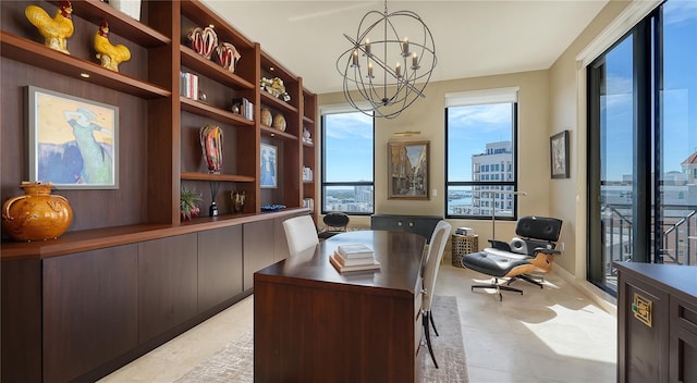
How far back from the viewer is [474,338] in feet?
7.49

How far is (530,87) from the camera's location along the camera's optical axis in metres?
4.38

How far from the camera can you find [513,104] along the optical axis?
4617 millimetres

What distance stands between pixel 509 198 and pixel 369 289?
421 centimetres

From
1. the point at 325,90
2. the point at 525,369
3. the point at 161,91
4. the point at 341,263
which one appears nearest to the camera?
the point at 341,263

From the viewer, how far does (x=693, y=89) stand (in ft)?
6.86

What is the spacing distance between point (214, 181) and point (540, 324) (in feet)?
11.9

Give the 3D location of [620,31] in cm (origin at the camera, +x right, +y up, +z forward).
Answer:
(257, 152, 272)

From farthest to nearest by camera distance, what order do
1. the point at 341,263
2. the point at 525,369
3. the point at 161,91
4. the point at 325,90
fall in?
1. the point at 325,90
2. the point at 161,91
3. the point at 525,369
4. the point at 341,263

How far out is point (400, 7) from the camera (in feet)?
9.25

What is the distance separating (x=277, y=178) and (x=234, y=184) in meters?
0.97

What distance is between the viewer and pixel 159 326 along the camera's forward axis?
216 cm

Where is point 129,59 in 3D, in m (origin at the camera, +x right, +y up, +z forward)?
(-1.79, 1.08, 2.34)

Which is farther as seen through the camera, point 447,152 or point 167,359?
point 447,152

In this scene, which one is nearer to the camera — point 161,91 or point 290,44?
point 161,91

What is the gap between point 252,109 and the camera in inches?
142

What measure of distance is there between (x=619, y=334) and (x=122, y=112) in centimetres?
366

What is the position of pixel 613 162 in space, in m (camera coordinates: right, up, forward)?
(2.74, 0.30, 2.97)

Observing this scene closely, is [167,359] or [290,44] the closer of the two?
[167,359]

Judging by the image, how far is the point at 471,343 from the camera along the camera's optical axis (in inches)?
87.4

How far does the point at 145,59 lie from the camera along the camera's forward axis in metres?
2.59

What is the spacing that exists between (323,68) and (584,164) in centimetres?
364

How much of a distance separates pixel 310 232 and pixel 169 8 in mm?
2324
